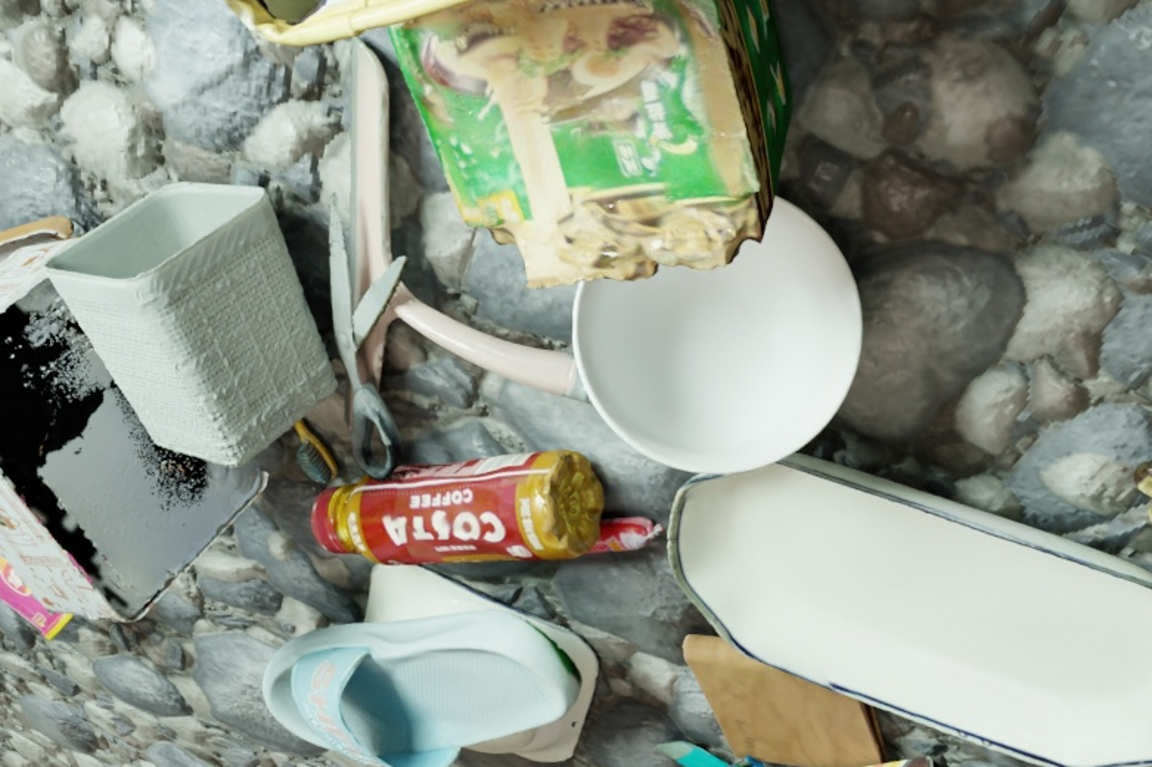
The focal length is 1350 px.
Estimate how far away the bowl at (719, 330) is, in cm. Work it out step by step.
Endpoints: (588, 399), (855, 281)
Actual size: about 12.5 cm
Size in the image = sqrt((855 - 588)^2 + (399 - 281)^2) = 292 px
Distance from the camera = focal length * actual size / size in the image = 1350 * 12.5 / 292 = 57.8 cm
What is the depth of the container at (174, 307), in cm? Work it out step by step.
Endpoints: (136, 201), (281, 435)
Actual size: about 13.8 cm
Size in the image = sqrt((281 - 136)^2 + (435 - 201)^2) = 275 px
Distance from the camera = focal length * actual size / size in the image = 1350 * 13.8 / 275 = 67.7 cm
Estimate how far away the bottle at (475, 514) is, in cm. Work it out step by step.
Endpoints: (310, 512), (604, 503)
Actual size: about 16.3 cm
Size in the image = sqrt((604 - 310)^2 + (512 - 503)^2) = 294 px
Distance from the camera = focal length * actual size / size in the image = 1350 * 16.3 / 294 = 74.8 cm
